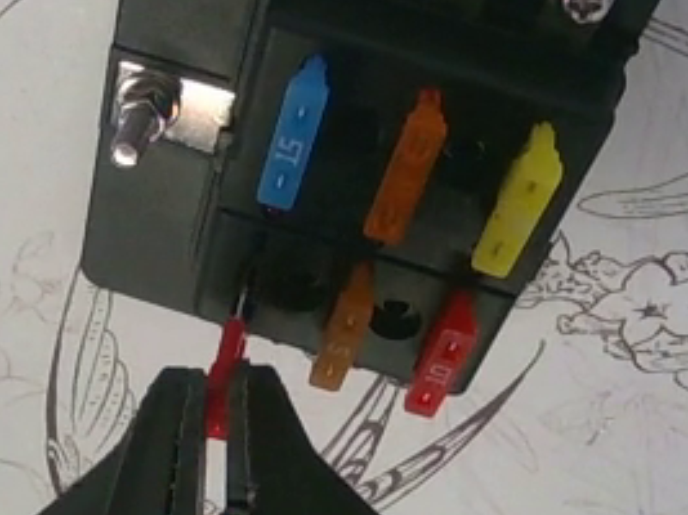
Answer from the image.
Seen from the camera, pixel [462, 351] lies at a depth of 14.7 centimeters.
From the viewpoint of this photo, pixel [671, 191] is 16.0 centimeters away.
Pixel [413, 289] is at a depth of 15.2 centimeters.
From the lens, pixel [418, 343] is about 15.8 centimeters away.
